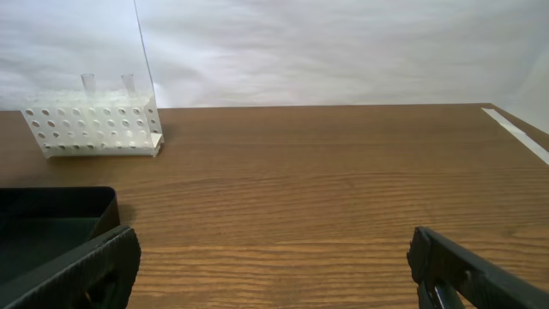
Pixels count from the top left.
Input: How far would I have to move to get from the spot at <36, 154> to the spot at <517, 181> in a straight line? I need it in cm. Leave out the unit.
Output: 76.0
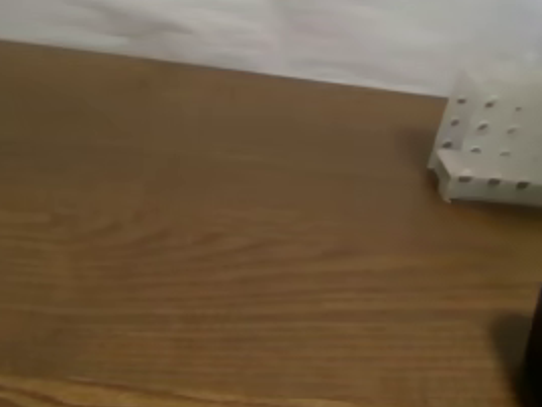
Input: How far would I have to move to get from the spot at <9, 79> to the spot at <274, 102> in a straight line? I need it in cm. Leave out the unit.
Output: 22.9
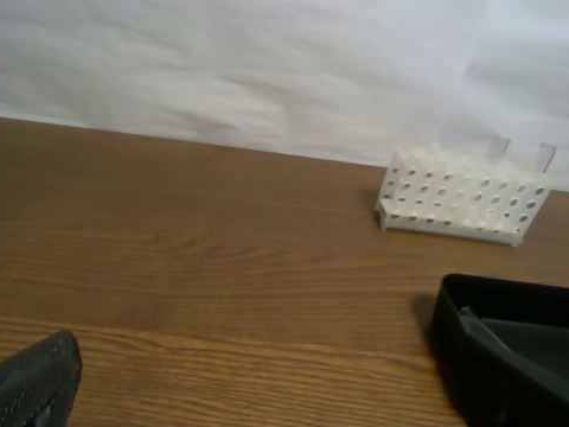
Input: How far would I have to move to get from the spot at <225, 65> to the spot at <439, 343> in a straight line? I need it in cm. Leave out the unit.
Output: 45.9
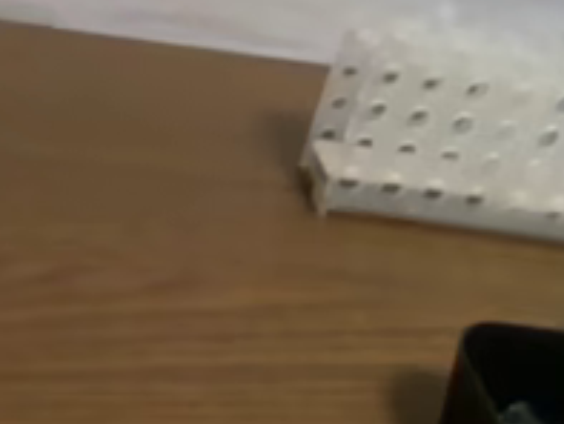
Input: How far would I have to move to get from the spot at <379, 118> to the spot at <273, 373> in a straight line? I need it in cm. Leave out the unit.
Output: 15.9
